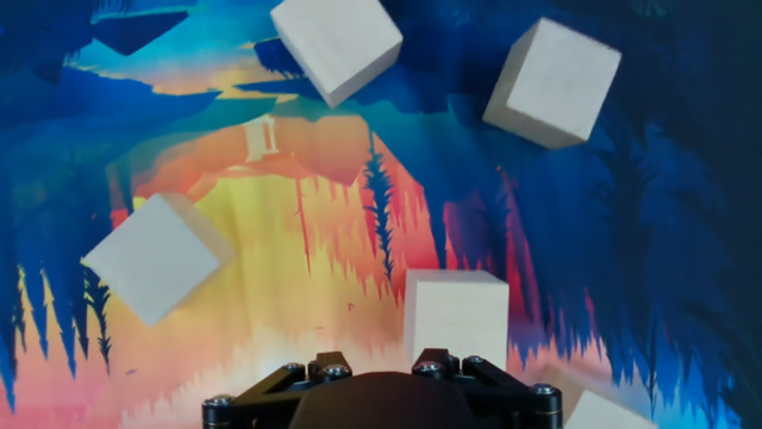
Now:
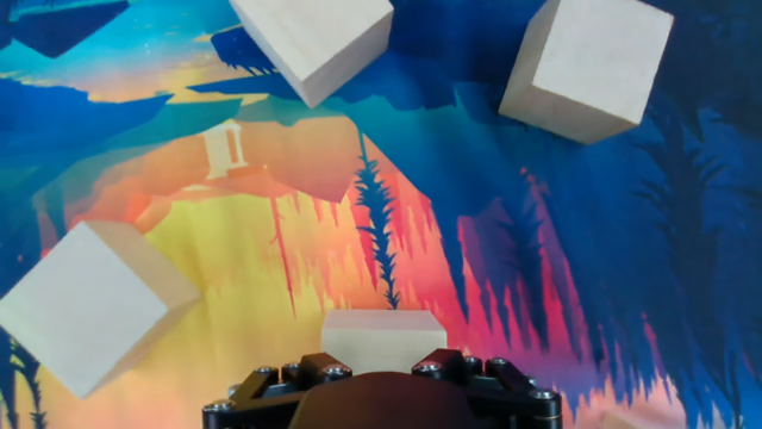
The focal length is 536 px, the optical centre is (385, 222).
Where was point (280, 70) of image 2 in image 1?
[308, 76]
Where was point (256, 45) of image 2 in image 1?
[290, 55]
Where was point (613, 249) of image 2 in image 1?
[566, 235]
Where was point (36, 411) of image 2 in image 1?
[102, 337]
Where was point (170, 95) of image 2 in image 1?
[219, 92]
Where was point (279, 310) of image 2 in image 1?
[298, 268]
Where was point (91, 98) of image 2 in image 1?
[154, 90]
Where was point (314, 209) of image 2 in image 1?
[330, 190]
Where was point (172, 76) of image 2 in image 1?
[221, 76]
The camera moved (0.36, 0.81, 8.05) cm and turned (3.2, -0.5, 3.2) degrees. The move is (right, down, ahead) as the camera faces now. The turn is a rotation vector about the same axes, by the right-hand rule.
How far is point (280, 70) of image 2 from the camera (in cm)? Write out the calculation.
In image 1: (308, 76)
Lens distortion: small
With the camera's turn undone = (308, 76) rotated by (-3.2, 0.5, -3.2) degrees = (307, 112)
Parallax in y = 112 - 70 = 42 px
Pixels from centre = 112 - 222 = -110 px
Depth = (focal length · move down - pixels from centre · move ahead) / parallax = (536 · 0.81 - (-110) · 8.05) / 42 = (434.16 - (-885.5)) / 42 = 1319.66 / 42 = 31.4 cm
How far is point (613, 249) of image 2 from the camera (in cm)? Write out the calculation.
In image 1: (566, 235)
Lens distortion: small
With the camera's turn undone = (566, 235) rotated by (-3.2, 0.5, -3.2) degrees = (573, 255)
Parallax in x = 573 - 613 = -40 px
Pixels from centre = 573 - 385 = 188 px
Depth = (focal length · move right - pixels from centre · move ahead) / parallax = (536 · 0.36 - 188 · 8.05) / (-40) = (192.96 - 1513.4) / (-40) = -1320.44 / (-40) = 33.0 cm
